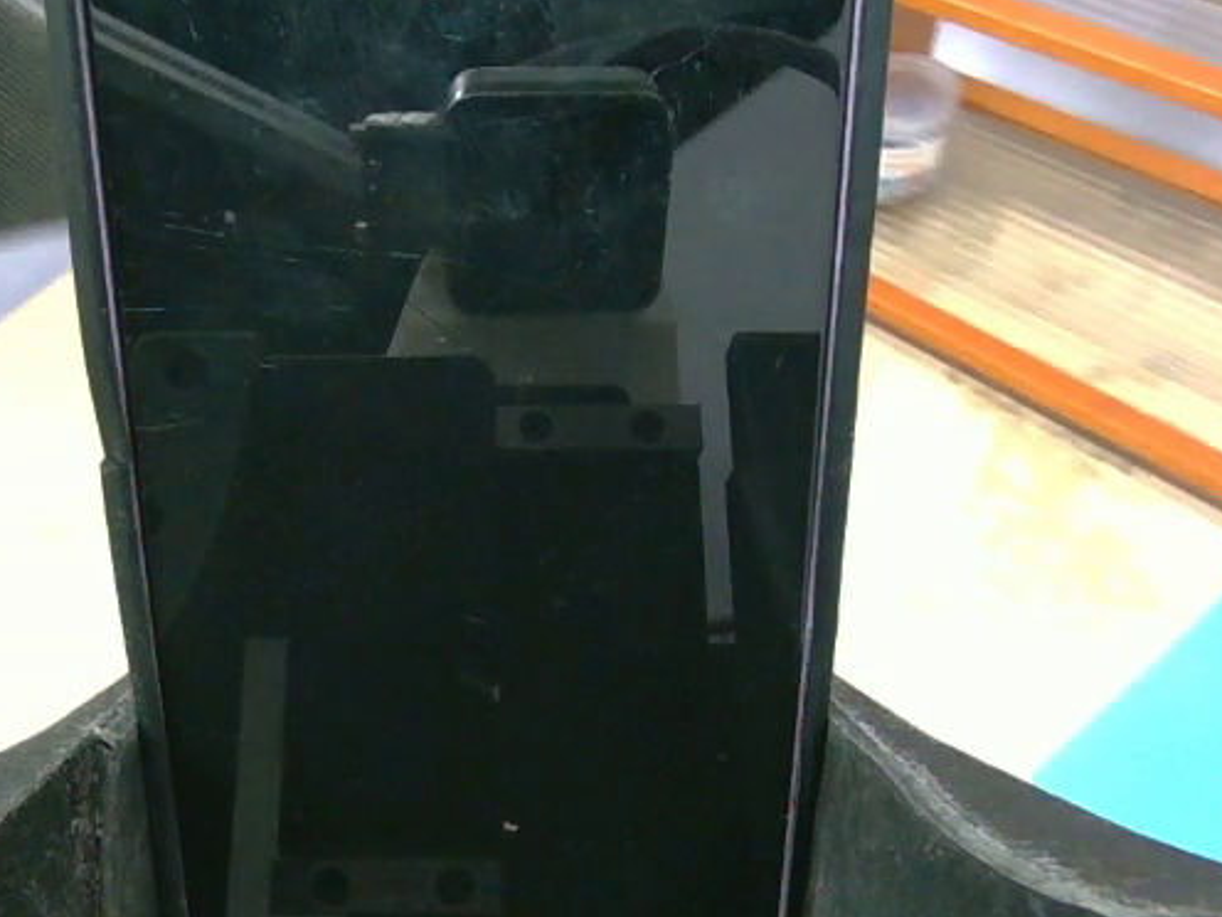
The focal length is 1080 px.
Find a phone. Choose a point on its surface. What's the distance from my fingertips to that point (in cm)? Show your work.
Where the fingertips would meet: at (488, 672), depth ≈ 15.0 cm
Phone: at (471, 499), depth ≈ 10.1 cm
Ahead = object depth - fingertip depth = 10.1 - 15.0 = -4.9 cm
Right of the fingertips ≈ -0.1 cm
Down from the fingertips ≈ -2.1 cm
Distance = √(ahead² + right² + down²) = √((-4.9)² + (-0.1)² + (-2.1)²) = 5.3 cm
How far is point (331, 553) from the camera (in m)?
0.103
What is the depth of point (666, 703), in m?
0.108
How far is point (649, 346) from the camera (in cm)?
9.7
